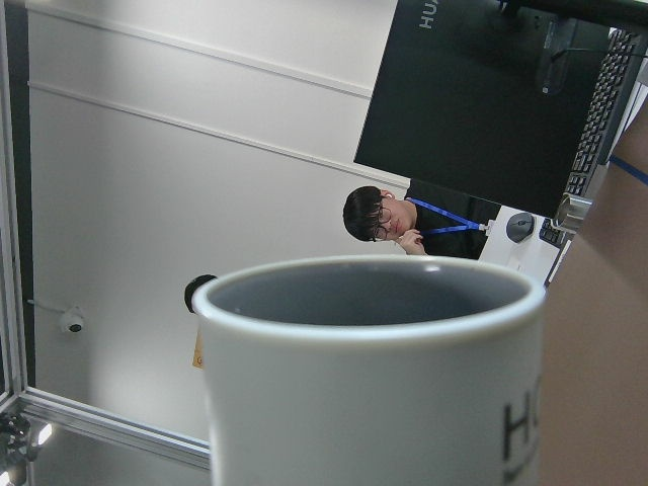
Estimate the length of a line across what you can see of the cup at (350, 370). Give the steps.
Physical span ≈ 7.7 cm
Edges: (205, 370), (540, 370)
Span in the image = 540 − 205 = 335 px
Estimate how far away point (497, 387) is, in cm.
9.6
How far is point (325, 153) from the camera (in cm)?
266.0
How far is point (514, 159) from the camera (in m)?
0.705
